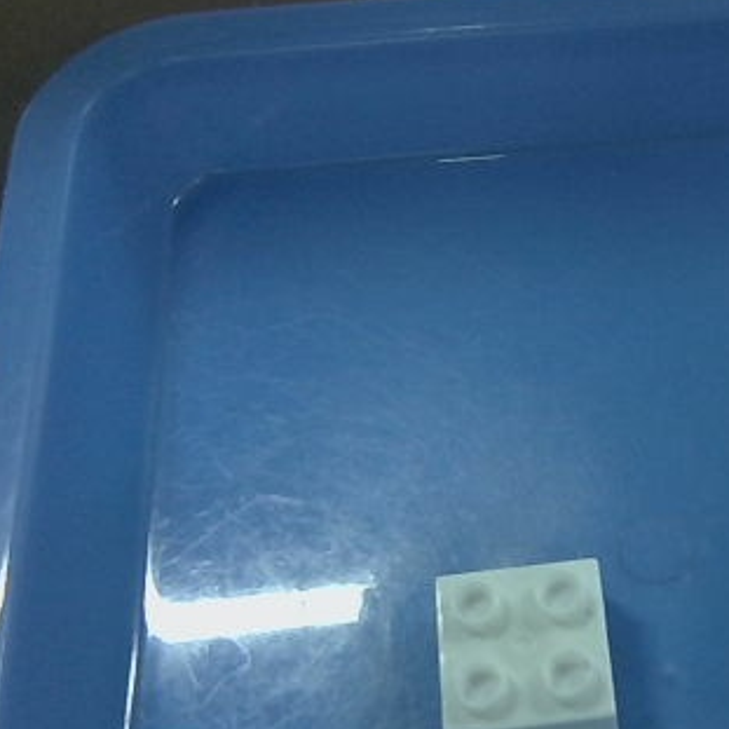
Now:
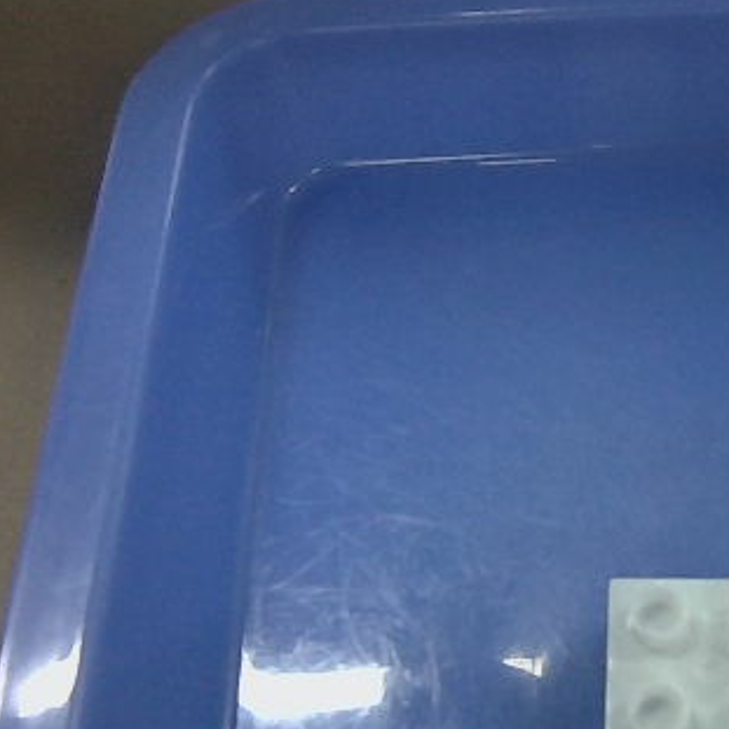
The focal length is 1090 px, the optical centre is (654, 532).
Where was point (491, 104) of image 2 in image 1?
[351, 116]
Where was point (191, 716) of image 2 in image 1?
[99, 675]
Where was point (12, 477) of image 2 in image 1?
out of view
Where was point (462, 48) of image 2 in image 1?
[320, 68]
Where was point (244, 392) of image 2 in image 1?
[138, 391]
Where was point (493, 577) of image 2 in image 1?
[355, 548]
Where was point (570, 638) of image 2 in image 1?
[419, 599]
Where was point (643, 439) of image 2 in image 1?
[486, 423]
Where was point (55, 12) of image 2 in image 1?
out of view
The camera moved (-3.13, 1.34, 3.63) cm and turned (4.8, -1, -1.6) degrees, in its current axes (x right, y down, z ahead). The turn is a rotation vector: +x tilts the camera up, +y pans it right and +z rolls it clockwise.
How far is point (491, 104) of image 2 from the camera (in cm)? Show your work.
Match in image 1: (351, 116)
Lens distortion: small
Without the rotation = (351, 116) rotated by (-4.8, 1, 1.6) degrees = (390, 212)
Parallax in y = 212 - 104 = 108 px
Pixels from centre = 212 - 532 = -320 px
Depth = (focal length · move down - pixels from centre · move ahead) / parallax = (1090 · 1.34 - (-320) · 3.63) / 108 = (1460.6 - (-1161.6)) / 108 = 2622.2 / 108 = 24.3 cm
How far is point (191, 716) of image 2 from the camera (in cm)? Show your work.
Match in image 1: (99, 675)
Lens distortion: small
Without the rotation = (99, 675) rotated by (-4.8, 1, 1.6) degrees = (110, 752)
Parallax in x = 110 - 191 = -81 px
Pixels from centre = 110 - 654 = -544 px
Depth = (focal length · move right - pixels from centre · move ahead) / parallax = (1090 · (-3.13) - (-544) · 3.63) / (-81) = (-3411.7 - (-1974.72)) / (-81) = -1436.98 / (-81) = 17.7 cm
